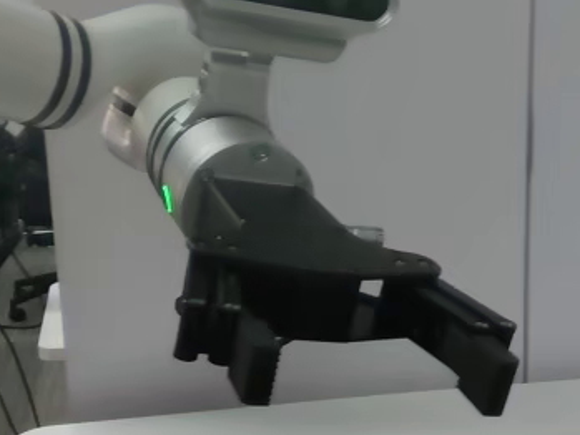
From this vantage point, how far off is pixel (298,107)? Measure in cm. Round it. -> 82 cm.
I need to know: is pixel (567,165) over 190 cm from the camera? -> Nope.
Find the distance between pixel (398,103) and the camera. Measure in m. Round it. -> 0.83 m.
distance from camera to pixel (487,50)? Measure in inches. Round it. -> 33 in.
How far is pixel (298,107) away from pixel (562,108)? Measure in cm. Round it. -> 22 cm.
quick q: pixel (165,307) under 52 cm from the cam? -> Nope.
